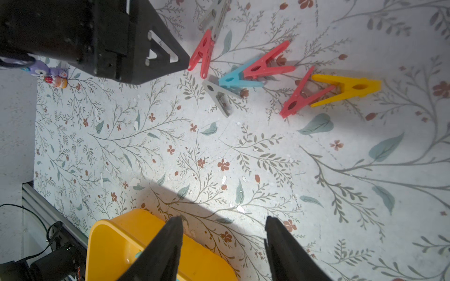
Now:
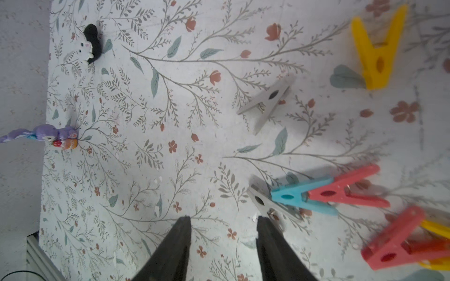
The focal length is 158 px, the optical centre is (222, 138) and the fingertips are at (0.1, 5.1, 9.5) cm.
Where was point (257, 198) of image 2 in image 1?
[209, 86]
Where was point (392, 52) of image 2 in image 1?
out of view
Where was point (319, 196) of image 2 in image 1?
[250, 72]
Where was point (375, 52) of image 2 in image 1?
out of view
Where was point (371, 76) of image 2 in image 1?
out of view
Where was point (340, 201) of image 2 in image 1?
[263, 72]
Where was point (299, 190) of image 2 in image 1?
[237, 71]
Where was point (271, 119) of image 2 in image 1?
[221, 25]
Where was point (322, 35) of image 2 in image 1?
out of view
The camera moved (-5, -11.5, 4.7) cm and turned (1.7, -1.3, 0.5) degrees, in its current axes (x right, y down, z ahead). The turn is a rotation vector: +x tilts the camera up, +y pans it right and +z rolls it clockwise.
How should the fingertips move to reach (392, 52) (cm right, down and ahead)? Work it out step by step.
Match in image 1: out of view, so can't triangulate
Estimated depth ≈ 11.6 cm
Right of the camera ≈ 12.6 cm
Down from the camera ≈ -5.9 cm
From the fingertips = (right, down, depth) - fingertips = (12.6, -5.9, 11.6) - (0.1, 5.1, 9.5) = (12.5, -11.0, 2.1) cm
Is that point where the fingertips would close? no
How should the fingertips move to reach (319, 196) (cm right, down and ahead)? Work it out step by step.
Match in image 1: (250, 72)
Lens distortion: small
Corrected for the turn = (250, 72) rotated by (-1.7, 1.3, -0.5) degrees = (253, 77)
Shift in y = 77 - 196 = -119 px
Pixels from centre = 77 - 138 = -61 px
Depth = (focal length · move down - pixels from centre · move ahead) / shift = (158 · (-11.5) - (-61) · 4.7) / (-119) = (-1817 - (-286.7)) / (-119) = -1530.3 / (-119) = 12.9 cm
Right of the camera ≈ 7.9 cm
Down from the camera ≈ 4.5 cm
From the fingertips = (right, down, depth) - fingertips = (7.9, 4.5, 12.9) - (0.1, 5.1, 9.5) = (7.8, -0.6, 3.4) cm
Is that point where the fingertips would close? no
